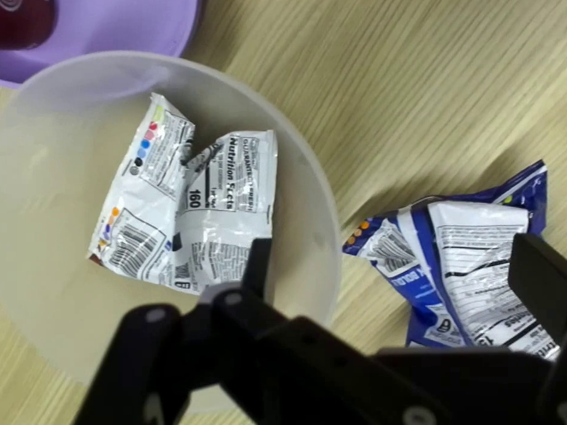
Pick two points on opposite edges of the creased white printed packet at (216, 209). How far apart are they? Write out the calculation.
Actual size ≈ 5.7 cm
Edge pixels: (180, 206), (272, 214)
Size in pixels = √((272 − 180)² + (214 − 206)²) = 92 px
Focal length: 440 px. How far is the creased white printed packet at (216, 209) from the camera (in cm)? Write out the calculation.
Depth = focal length × actual size ÷ size in pixels = 440 × 5.7 ÷ 92 = 27.3 cm
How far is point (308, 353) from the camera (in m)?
0.09
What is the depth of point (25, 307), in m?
0.26
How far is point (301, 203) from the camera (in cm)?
29.7
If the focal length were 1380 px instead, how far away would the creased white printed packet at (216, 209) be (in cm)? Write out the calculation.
Depth = focal length × actual size ÷ size in pixels = 1380 × 5.7 ÷ 92 = 85.5 cm
